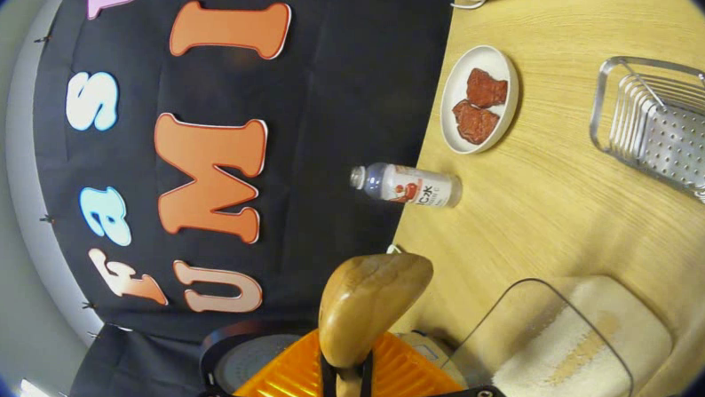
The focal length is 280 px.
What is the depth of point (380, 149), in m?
0.668
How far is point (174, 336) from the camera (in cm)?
73.0
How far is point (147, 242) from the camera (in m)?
0.736
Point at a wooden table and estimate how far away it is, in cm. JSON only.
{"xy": [572, 227], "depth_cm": 22.1}
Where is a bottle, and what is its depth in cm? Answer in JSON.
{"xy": [407, 185], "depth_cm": 42.9}
